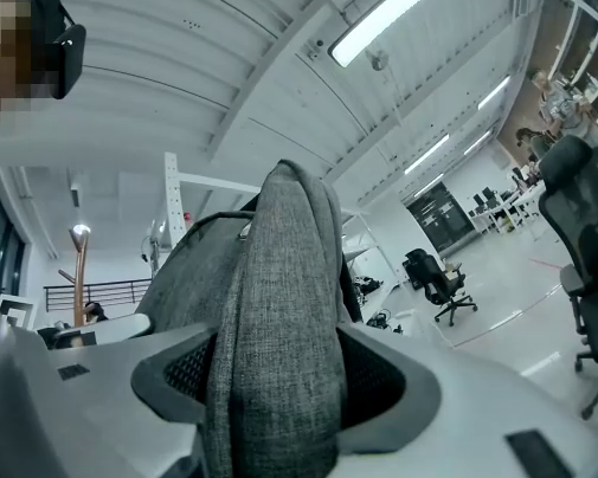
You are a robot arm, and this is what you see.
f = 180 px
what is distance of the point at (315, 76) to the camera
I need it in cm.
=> 133.7 cm
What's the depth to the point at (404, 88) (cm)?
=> 180.1 cm
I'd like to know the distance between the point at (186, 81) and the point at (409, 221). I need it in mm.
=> 5296 mm
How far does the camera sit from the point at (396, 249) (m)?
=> 4.561 m
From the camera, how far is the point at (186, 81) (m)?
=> 0.904 m
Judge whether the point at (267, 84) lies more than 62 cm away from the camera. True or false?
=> true
